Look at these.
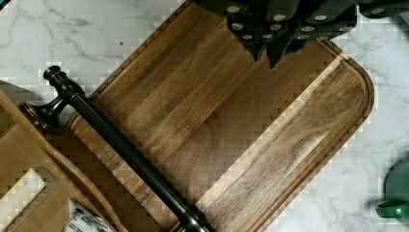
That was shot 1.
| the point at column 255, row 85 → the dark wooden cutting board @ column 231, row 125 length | 68 millimetres |
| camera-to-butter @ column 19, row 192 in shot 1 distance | 385 millimetres |
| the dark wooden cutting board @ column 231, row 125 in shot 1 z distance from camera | 426 millimetres |
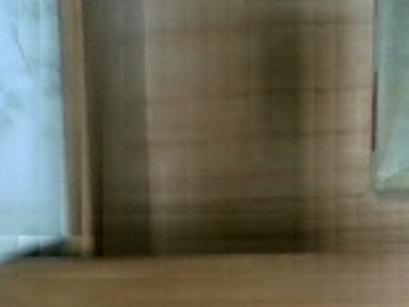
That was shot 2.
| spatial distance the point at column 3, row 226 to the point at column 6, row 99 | 61 millimetres |
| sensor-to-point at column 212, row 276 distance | 259 millimetres |
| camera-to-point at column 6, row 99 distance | 401 millimetres |
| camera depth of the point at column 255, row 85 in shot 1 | 432 millimetres |
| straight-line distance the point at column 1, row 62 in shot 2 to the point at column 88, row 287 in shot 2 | 171 millimetres |
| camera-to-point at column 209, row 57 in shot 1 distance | 448 millimetres |
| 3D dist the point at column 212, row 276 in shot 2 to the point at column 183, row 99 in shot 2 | 115 millimetres |
